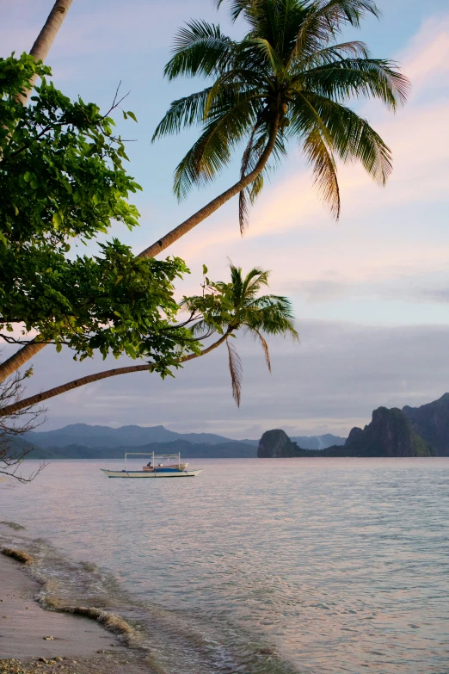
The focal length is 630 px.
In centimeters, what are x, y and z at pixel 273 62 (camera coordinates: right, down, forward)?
(91, -507, 1162)

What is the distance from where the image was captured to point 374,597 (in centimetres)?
1395

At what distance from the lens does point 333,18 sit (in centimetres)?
1359

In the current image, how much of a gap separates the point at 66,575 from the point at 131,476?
5149cm

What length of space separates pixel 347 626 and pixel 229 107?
10927mm

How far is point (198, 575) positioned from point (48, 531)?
12803 millimetres

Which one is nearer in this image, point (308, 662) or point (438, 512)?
point (308, 662)

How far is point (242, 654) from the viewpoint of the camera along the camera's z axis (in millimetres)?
9484

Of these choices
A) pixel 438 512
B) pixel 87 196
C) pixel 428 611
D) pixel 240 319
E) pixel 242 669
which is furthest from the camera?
pixel 438 512

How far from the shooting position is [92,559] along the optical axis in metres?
19.7

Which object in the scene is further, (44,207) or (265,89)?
(265,89)

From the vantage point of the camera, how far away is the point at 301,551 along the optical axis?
840 inches

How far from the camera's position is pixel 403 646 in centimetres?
1004

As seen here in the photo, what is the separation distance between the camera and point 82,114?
4.98 meters

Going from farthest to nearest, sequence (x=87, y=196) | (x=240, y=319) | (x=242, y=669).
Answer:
(x=240, y=319)
(x=242, y=669)
(x=87, y=196)

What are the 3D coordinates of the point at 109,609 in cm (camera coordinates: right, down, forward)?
(-225, 535, 1234)

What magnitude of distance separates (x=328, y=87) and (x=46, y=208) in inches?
353

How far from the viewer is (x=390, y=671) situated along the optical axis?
8.66 m

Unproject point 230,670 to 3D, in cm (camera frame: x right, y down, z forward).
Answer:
(8, 448, 846)

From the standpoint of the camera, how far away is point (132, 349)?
5.84m

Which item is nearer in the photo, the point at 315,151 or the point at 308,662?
the point at 308,662

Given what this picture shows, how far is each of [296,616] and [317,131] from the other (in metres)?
9.75

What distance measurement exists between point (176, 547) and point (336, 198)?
14.4 meters
